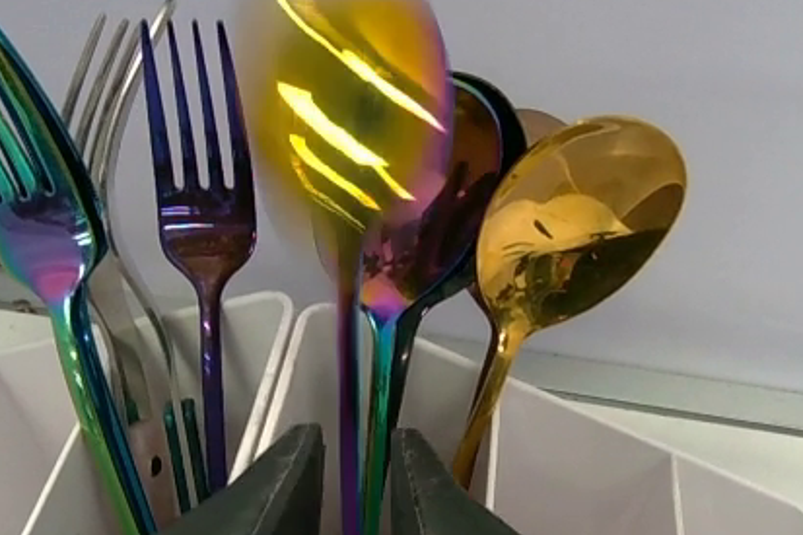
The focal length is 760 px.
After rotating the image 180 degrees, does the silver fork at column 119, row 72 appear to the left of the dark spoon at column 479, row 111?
No
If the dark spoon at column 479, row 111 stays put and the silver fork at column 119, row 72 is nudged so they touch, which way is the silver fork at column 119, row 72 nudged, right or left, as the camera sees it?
Right
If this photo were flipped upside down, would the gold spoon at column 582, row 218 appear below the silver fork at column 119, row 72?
No
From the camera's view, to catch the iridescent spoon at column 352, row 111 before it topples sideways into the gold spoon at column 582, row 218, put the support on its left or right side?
Right
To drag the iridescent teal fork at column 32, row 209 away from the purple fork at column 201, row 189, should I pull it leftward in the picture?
Yes
